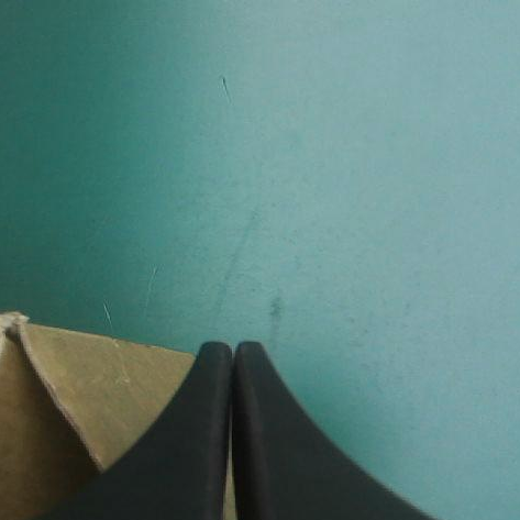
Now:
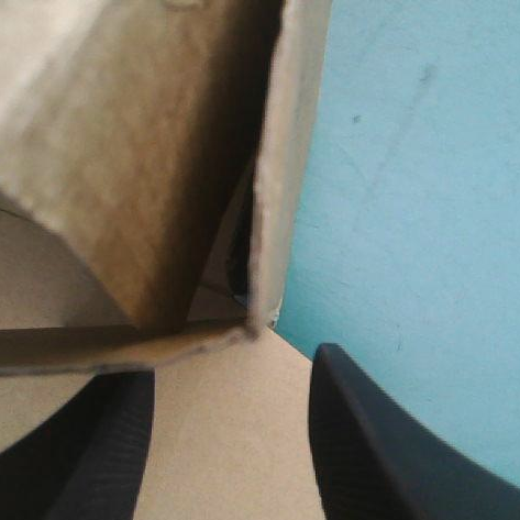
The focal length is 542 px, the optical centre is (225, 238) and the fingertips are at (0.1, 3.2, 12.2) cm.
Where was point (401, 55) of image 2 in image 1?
[250, 297]
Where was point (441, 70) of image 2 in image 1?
[285, 301]
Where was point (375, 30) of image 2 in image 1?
[223, 283]
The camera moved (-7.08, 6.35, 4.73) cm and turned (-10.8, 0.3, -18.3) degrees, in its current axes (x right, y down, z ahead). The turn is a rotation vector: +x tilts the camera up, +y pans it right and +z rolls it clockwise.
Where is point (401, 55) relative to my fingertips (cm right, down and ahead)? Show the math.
Match in image 1: (250, 297)
Lens distortion: small
Corrected for the turn = (250, 297) rotated by (10.8, -0.3, 18.3) degrees = (244, 201)
Shift in x = 244 - 401 = -157 px
Pixels from centre = 244 - 225 = 19 px
Depth = (focal length * move right - pixels from centre * move ahead) / shift = (542 * (-7.08) - 19 * 4.73) / (-157) = (-3837.36 - 89.87) / (-157) = -3927.23 / (-157) = 25.0 cm
Right of the camera = (x - centre x) * depth / focal length = (401 - 225) * 25.0 / 542 = 8.1 cm
Down from the camera = (y - centre y) * depth / focal length = (55 - 238) * 25.0 / 542 = -8.4 cm
Offset = (right, down, depth) - fingertips = (8.1, -8.4, 25.0) - (0.1, 3.2, 12.2) = (8.0, -11.6, 12.8) cm
Between the fingers? no
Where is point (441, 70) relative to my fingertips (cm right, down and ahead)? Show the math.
Match in image 1: (285, 301)
Lens distortion: small
Corrected for the turn = (285, 301) rotated by (10.8, -0.3, 18.3) degrees = (275, 215)
Shift in x = 275 - 441 = -166 px
Pixels from centre = 275 - 225 = 50 px
Depth = (focal length * move right - pixels from centre * move ahead) / shift = (542 * (-7.08) - 50 * 4.73) / (-166) = (-3837.36 - 236.5) / (-166) = -4073.86 / (-166) = 24.5 cm
Right of the camera: about 9.7 cm
Down from the camera: about -7.5 cm
Offset = (right, down, depth) - fingertips = (9.7, -7.5, 24.5) - (0.1, 3.2, 12.2) = (9.6, -10.7, 12.3) cm
Between the fingers? no
